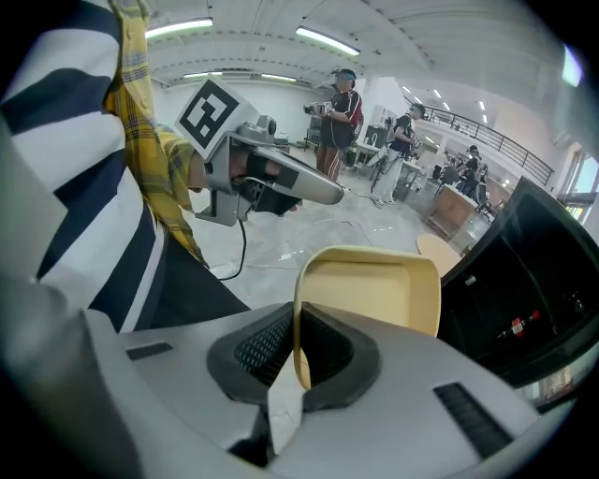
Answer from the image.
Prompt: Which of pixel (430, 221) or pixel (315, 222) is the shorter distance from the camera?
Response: pixel (315, 222)

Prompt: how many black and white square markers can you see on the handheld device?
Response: there's one marker visible.

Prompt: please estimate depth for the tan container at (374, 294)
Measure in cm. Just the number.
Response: 15.0

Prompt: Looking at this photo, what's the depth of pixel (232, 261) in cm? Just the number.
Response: 97.8

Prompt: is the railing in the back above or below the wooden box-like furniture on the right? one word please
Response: above

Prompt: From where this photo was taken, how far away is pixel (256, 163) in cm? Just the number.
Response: 12.3

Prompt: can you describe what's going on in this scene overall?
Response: it's a wide fisheye view of a big bright room with white walls, a shiny pale floor and long ceiling lights. someone in a striped top and a yellow plaid shirt is close by on the left with a grey handheld device, while a pale yellow container is held in the gripper up front. a few other people are standing around equipment and furniture in the background.

